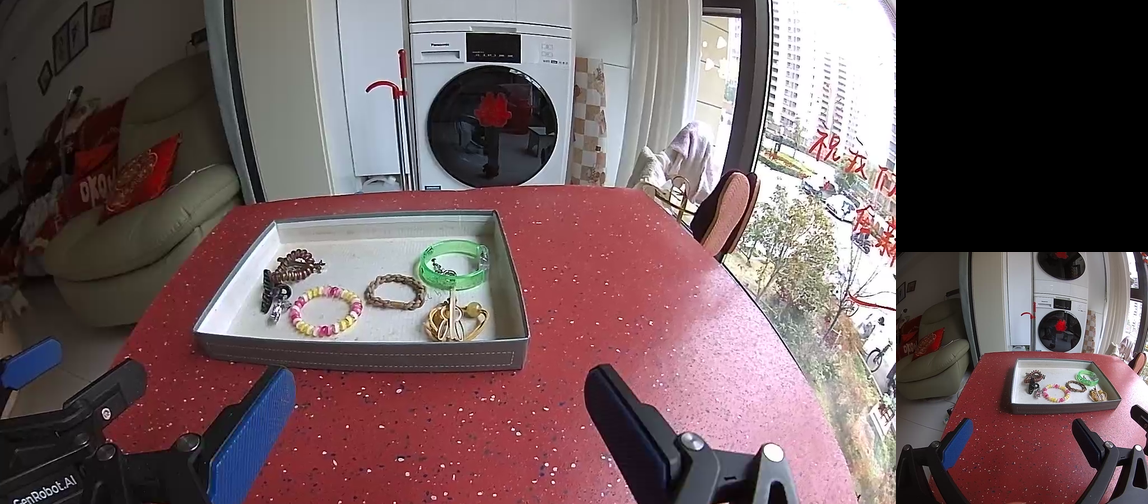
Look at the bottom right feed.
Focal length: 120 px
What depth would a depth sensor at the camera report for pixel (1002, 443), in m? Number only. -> 0.206
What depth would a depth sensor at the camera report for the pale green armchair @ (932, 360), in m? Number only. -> 0.750
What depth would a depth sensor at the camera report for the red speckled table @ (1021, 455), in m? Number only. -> 0.183
